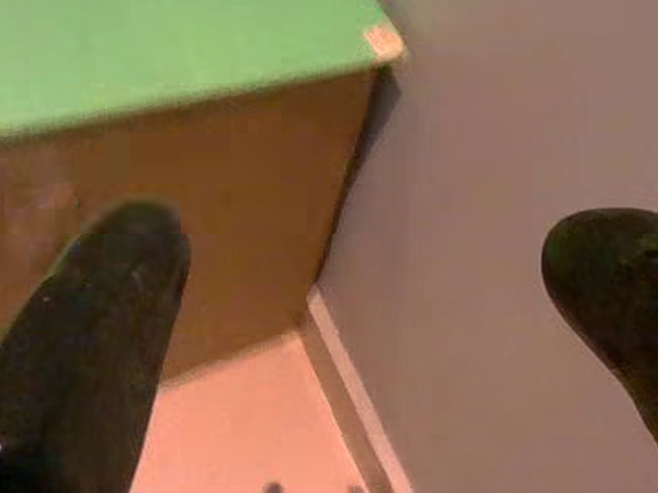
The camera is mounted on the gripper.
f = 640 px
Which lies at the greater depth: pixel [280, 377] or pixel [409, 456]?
pixel [280, 377]
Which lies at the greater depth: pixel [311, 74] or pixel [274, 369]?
pixel [274, 369]
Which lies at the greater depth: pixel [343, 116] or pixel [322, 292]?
pixel [322, 292]
